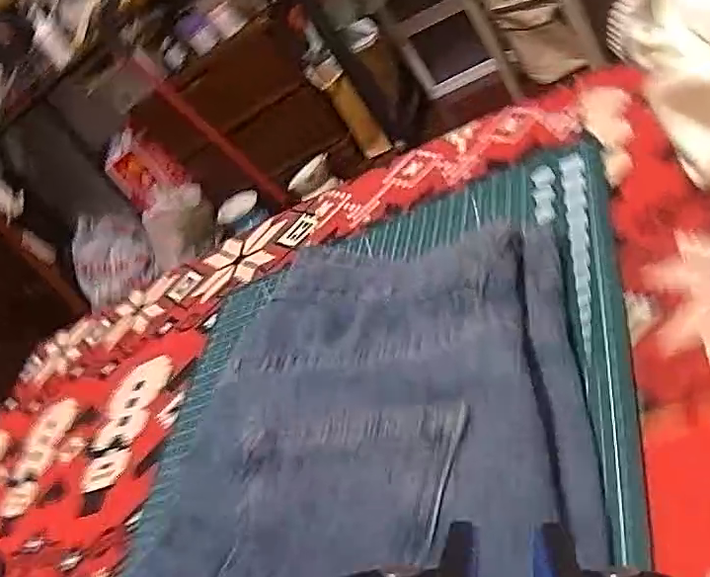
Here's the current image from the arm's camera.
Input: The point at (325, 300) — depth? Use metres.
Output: 0.402 m
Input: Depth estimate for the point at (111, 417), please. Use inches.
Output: 21.5 in
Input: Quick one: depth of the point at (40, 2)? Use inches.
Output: 76.6 in
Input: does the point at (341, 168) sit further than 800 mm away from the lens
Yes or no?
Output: Yes
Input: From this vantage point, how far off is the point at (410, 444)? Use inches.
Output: 11.5 in
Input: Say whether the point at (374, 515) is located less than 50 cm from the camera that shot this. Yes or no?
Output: Yes
